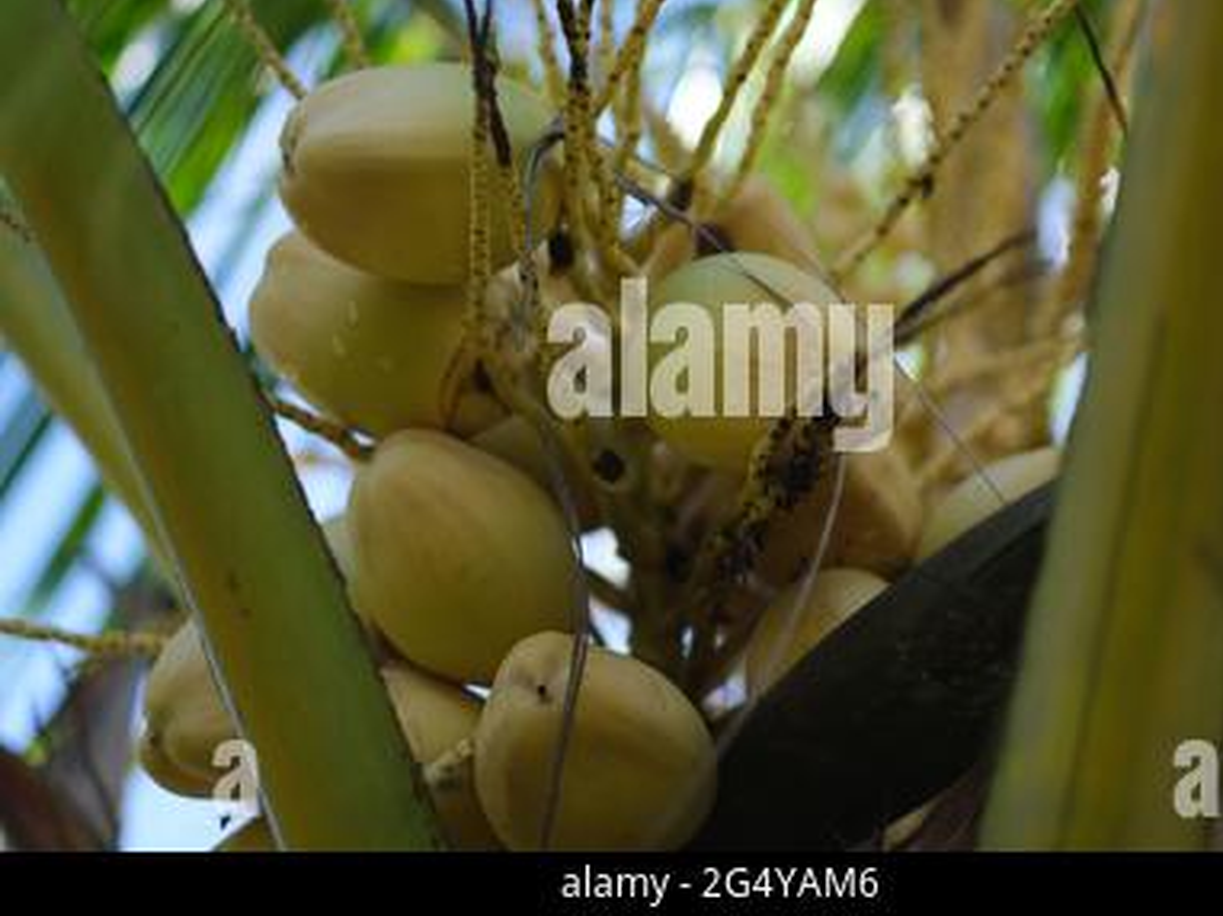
Of the bunch of coconuts seen at [494, 501] and point [1186, 738], the one sitting further away is the bunch of coconuts seen at [494, 501].
Of point [1211, 552] and point [753, 398], the one sitting further away is point [753, 398].
The estimated depth of point [785, 312] from the camera is 9.9 feet.
The straight-line distance between point [785, 312] and the bunch of coconuts seen at [494, 501] is 0.9 feet.
Taking depth into account, point [1211, 552] and point [753, 398] are 1.8 feet apart.
